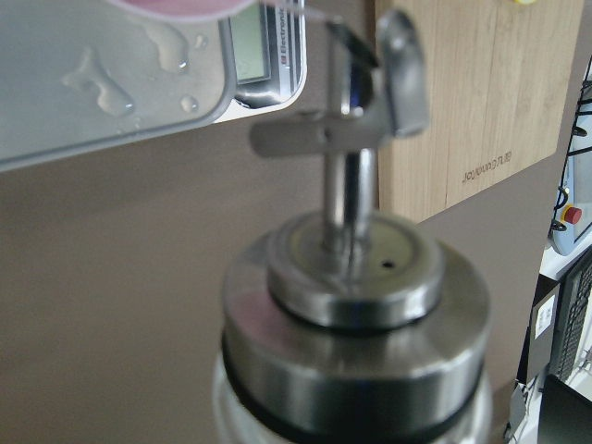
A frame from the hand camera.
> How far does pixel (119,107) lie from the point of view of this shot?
Approximately 18.3 centimetres.
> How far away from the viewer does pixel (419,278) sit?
Approximately 15.1 centimetres.
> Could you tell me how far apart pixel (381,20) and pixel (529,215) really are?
Approximately 36.0 centimetres.
